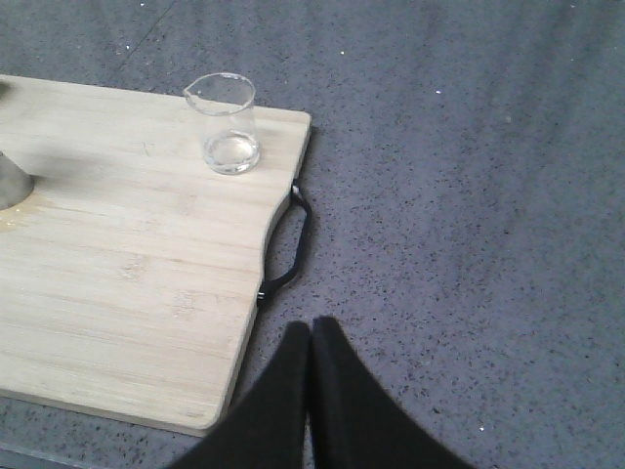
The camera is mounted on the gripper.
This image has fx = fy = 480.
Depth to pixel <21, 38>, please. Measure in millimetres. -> 528mm
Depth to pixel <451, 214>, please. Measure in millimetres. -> 370mm
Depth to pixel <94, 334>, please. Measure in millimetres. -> 279mm
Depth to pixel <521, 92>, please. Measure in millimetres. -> 481mm
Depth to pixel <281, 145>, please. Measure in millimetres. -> 394mm
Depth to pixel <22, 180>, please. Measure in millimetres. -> 348mm
